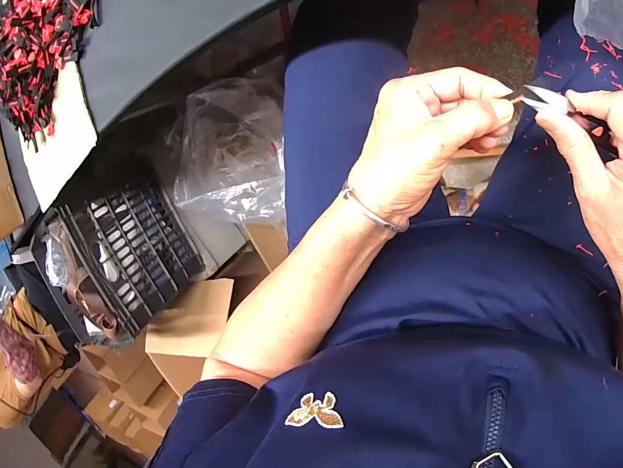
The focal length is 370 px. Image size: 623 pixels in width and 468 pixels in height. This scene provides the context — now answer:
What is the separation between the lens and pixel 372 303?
287 mm

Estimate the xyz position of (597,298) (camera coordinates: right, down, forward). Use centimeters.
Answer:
(25.3, 5.6, 25.2)

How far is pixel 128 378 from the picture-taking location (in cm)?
164.9

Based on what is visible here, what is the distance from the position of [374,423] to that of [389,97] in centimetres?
18.9

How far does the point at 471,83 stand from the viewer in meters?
0.20

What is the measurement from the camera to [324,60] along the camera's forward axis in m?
0.33

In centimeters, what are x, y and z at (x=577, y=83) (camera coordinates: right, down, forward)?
(22.0, -14.2, 24.1)

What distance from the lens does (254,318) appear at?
29.3 centimetres

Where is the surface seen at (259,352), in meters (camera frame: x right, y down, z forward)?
(-0.047, 0.095, 0.293)

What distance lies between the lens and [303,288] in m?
0.26

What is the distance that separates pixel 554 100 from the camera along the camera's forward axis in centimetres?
18.1

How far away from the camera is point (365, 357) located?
19.2 centimetres

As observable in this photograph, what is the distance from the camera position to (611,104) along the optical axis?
0.15 m
